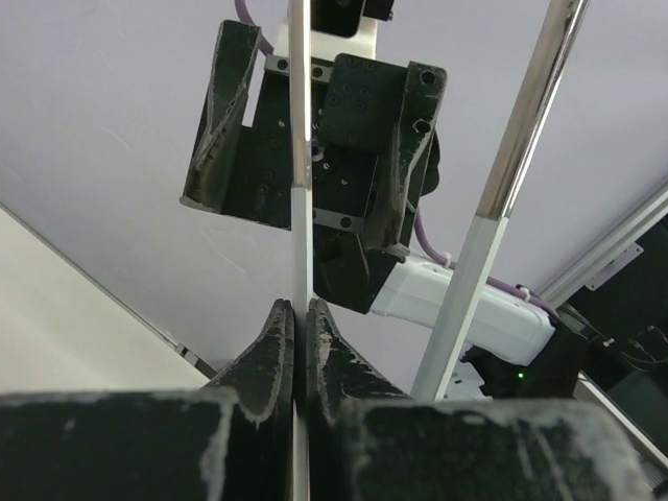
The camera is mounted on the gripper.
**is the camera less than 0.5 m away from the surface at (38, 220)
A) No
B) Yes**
A

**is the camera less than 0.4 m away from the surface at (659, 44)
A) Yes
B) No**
B

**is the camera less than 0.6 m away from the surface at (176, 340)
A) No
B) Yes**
A

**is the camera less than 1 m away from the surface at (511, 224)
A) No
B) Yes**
B

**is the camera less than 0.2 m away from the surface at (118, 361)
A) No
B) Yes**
A

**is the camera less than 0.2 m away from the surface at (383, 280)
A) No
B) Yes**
A

